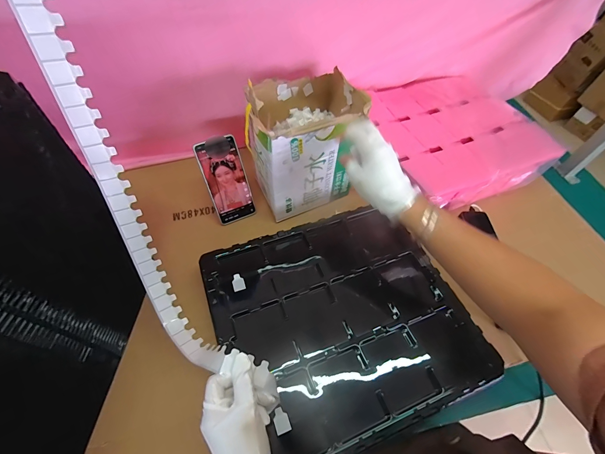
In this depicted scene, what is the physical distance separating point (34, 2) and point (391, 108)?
1.880ft

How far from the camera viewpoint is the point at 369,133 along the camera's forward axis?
40.7 cm

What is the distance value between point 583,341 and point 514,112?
1.772 feet

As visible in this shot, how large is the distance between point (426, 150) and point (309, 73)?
275 mm

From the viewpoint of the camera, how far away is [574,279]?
611 mm

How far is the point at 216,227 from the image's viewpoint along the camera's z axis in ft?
1.944

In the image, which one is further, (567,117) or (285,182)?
(567,117)

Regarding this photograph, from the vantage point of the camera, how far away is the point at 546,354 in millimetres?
324

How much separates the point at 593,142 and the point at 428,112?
405 mm

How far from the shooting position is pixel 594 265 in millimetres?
602

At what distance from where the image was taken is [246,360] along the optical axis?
1.141ft

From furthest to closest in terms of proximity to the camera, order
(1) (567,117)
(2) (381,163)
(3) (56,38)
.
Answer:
(1) (567,117), (2) (381,163), (3) (56,38)

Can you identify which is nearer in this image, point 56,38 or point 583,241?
point 56,38

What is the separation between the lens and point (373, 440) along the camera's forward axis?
364 mm

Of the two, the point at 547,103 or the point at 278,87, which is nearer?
the point at 278,87

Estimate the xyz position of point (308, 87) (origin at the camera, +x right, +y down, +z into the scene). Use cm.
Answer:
(1.1, -26.5, 55.5)

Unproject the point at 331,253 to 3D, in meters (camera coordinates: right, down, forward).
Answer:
(0.059, 0.054, 0.608)

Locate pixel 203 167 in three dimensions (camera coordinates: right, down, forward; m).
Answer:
(-0.183, -0.110, 0.540)

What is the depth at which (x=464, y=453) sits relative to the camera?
0.267 metres

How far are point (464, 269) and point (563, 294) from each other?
98mm

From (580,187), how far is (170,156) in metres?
0.979

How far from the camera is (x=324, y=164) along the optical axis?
0.538 meters

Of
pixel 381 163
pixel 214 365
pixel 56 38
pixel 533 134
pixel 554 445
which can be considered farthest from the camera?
pixel 533 134
